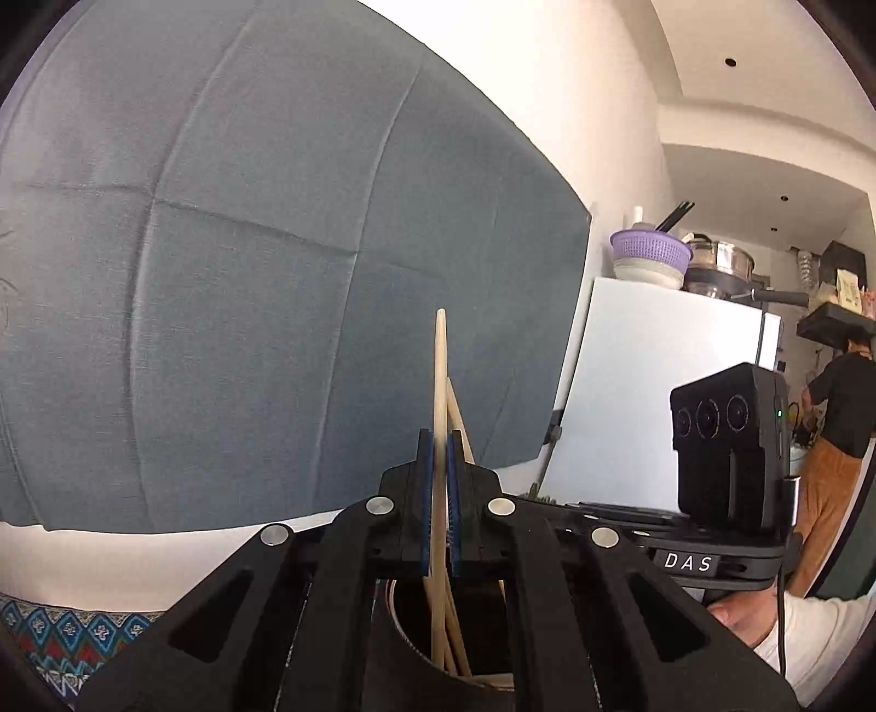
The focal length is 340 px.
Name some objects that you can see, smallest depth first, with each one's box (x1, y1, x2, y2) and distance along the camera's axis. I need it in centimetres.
1. purple plastic basket: [610, 229, 692, 274], 64.1 cm
2. white refrigerator: [540, 278, 780, 511], 69.5 cm

